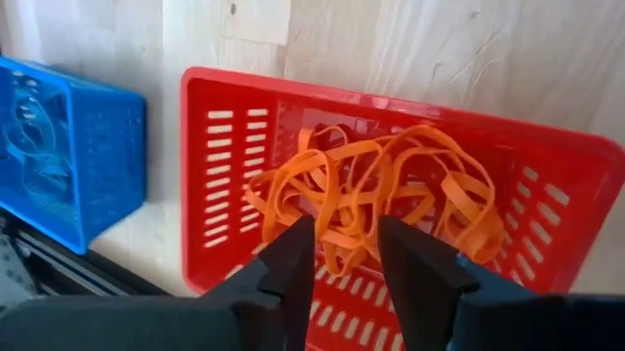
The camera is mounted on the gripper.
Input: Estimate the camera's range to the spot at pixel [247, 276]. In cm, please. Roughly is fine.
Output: 6 centimeters.
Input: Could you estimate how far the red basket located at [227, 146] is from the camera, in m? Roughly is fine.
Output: 0.16 meters.
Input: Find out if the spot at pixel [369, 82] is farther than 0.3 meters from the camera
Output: No.
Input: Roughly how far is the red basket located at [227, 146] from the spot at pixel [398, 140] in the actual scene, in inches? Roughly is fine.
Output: 3 inches.
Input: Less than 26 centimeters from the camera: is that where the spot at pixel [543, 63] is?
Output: Yes.
